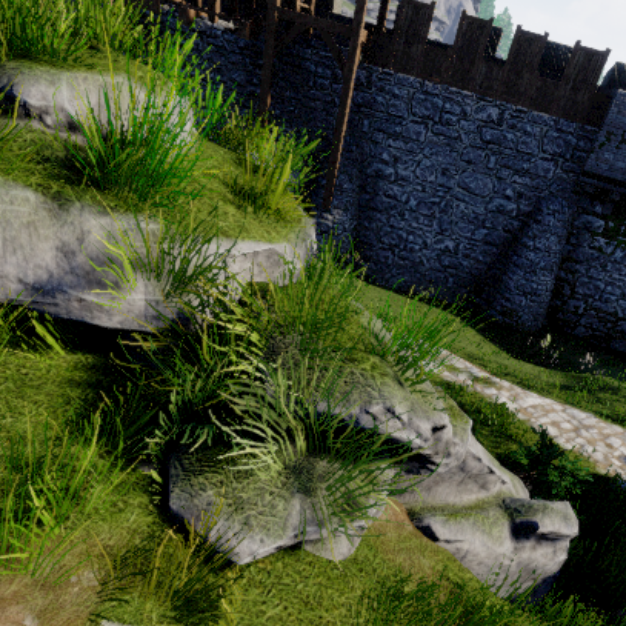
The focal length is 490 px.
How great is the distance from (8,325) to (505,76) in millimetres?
18564

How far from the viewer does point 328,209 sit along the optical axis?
20476 mm

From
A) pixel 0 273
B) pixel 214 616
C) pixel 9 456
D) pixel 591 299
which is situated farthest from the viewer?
pixel 591 299

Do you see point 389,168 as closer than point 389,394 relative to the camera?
No

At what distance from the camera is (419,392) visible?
3697mm

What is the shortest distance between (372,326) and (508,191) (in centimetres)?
1723

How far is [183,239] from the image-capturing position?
3863 mm

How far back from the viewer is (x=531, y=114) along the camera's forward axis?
1796 cm

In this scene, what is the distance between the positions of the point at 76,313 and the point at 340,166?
17.8 m

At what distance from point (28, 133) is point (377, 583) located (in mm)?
4049

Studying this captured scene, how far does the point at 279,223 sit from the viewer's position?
5.32 meters

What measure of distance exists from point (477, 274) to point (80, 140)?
61.9 ft

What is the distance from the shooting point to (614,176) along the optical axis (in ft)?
56.8

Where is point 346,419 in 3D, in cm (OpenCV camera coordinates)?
(23, 71, 318)

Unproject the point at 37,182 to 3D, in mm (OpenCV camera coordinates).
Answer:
(-1783, -826, 3641)

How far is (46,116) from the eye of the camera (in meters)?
3.96

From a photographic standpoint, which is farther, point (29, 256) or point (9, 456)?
point (29, 256)

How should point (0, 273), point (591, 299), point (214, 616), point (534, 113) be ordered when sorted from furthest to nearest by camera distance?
point (591, 299)
point (534, 113)
point (0, 273)
point (214, 616)

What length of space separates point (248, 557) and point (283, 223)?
347cm

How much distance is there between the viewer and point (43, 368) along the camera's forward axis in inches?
140

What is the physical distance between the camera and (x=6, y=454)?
2.96 meters

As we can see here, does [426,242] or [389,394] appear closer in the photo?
[389,394]

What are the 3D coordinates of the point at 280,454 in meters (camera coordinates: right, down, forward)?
(-0.20, 0.95, 3.23)
